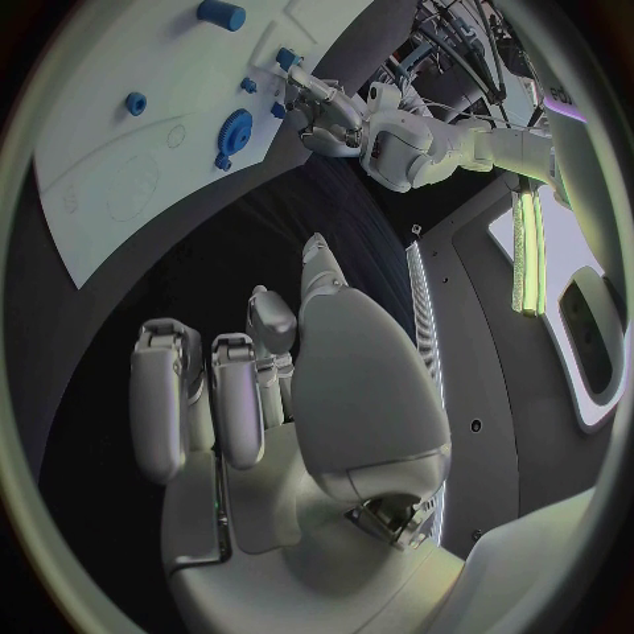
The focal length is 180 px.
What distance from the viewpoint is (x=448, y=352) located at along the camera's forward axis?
1366 millimetres

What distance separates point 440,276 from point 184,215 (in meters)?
2.461

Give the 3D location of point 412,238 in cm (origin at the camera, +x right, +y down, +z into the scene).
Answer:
(163.1, -100.9, 250.5)

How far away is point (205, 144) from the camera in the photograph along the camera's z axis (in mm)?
168

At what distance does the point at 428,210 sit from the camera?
2.288m

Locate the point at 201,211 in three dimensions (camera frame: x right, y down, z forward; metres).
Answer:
(-0.224, -0.170, 0.299)

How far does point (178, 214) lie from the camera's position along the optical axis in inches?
9.35

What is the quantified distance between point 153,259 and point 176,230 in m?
0.059

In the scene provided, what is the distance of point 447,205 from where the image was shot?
7.096 ft

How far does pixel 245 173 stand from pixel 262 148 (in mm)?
74

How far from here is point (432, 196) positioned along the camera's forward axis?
2180 millimetres

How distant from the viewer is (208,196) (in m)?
0.287

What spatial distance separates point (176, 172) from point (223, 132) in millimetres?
76

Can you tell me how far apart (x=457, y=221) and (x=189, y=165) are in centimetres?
316.2

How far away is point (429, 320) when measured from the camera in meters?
1.700

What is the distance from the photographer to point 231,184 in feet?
1.110

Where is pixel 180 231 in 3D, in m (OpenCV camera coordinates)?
(-0.246, -0.127, 0.266)

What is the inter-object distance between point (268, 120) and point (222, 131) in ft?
0.395
